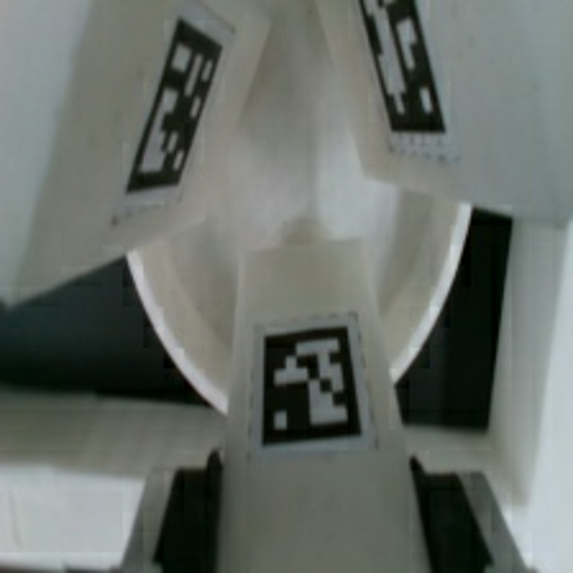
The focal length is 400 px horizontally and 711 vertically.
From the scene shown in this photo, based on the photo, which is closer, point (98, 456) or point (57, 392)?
point (98, 456)

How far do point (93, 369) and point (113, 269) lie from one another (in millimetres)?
25

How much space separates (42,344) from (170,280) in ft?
0.20

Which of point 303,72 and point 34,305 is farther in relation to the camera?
point 34,305

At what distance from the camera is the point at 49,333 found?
0.15m

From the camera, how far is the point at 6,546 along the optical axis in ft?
0.45

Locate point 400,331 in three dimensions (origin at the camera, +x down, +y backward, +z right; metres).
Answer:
(0.009, -0.136, 0.037)

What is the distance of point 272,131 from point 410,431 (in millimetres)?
82

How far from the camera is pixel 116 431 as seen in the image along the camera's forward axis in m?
0.14

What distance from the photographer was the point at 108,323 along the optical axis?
0.505ft

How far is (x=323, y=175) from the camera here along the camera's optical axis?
0.14m

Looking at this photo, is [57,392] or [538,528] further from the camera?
[57,392]

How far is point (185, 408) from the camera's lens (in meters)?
0.15

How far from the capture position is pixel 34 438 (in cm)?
13.6

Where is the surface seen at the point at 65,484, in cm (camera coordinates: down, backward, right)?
(3.7, -13.2, -7.3)

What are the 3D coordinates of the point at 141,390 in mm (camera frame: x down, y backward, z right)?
(24, -158, -58)

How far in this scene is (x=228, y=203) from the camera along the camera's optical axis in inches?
5.51

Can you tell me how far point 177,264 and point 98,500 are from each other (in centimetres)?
5.0

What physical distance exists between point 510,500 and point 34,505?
15.7 centimetres

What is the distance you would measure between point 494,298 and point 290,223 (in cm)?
7.7

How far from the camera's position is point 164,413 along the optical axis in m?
0.14
